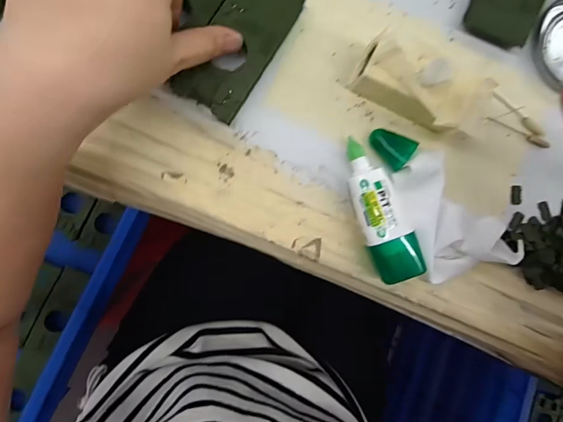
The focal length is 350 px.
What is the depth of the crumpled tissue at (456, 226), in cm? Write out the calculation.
Opposite edges: (423, 150), (465, 272)
Actual size ≈ 9.0 cm
Size in pixels = √((465 - 423)² + (272 - 150)²) = 129 px
Depth = focal length · actual size / size in pixels = 350 · 9.0 / 129 = 24.4 cm
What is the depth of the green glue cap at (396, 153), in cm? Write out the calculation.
Opposite edges: (369, 135), (415, 154)
Actual size ≈ 3.5 cm
Size in pixels = √((415 - 369)² + (154 - 135)²) = 50 px
Depth = focal length · actual size / size in pixels = 350 · 3.5 / 50 = 24.5 cm
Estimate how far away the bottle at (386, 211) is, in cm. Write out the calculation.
Opposite edges: (349, 136), (404, 281)
Actual size ≈ 10.6 cm
Size in pixels = √((404 - 349)² + (281 - 136)²) = 155 px
Depth = focal length · actual size / size in pixels = 350 · 10.6 / 155 = 23.9 cm
